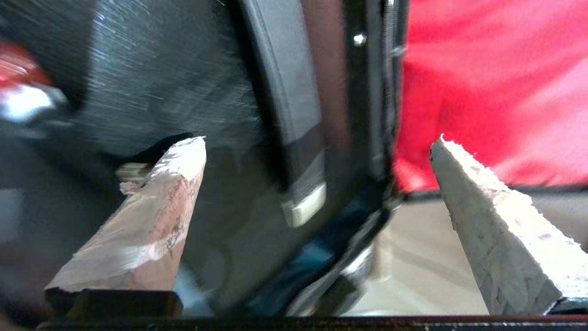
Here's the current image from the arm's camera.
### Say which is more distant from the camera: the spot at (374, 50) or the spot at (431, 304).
The spot at (431, 304) is the farther one.

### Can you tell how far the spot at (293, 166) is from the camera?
It's 18.4 centimetres away.

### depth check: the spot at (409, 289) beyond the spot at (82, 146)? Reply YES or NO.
YES

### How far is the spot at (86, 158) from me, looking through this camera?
Roughly 11.4 centimetres.

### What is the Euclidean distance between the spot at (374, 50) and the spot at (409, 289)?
Around 58.7 centimetres.

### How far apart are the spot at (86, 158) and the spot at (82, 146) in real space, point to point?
About 0.5 centimetres, straight-line.

